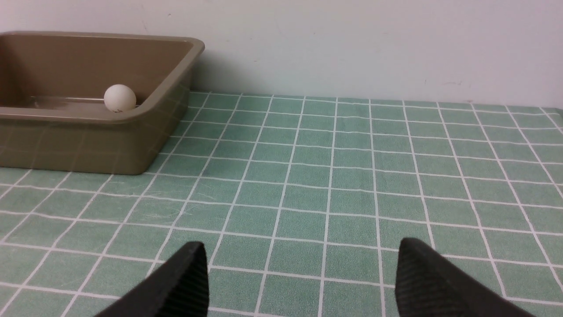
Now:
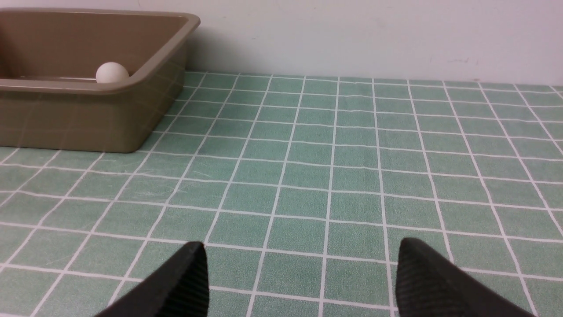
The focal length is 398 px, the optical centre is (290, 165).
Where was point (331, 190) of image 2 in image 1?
[329, 212]
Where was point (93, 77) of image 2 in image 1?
[101, 98]
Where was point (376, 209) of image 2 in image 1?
[371, 232]
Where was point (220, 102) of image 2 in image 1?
[223, 123]
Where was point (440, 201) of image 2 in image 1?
[431, 224]
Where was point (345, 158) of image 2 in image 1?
[342, 181]
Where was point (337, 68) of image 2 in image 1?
[335, 89]
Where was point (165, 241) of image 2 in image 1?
hidden
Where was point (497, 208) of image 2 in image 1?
[485, 231]
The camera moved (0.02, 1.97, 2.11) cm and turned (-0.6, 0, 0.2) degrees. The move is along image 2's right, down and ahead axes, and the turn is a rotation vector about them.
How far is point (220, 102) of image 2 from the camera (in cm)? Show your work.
Same point in image 1: (223, 123)
Lens distortion: small
Corrected for the turn = (223, 123) rotated by (0.6, 0, -0.2) degrees = (223, 119)
Parallax in y = 119 - 102 = 17 px
Pixels from centre = 119 - 165 = -46 px
Depth = (focal length * move down - pixels from centre * move ahead) / parallax = (398 * 1.97 - (-46) * 2.11) / 17 = (784.06 - (-97.06)) / 17 = 881.12 / 17 = 51.8 cm
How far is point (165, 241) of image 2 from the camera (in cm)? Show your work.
Same point in image 1: hidden, so can't triangulate
Depth ≈ 32.2 cm
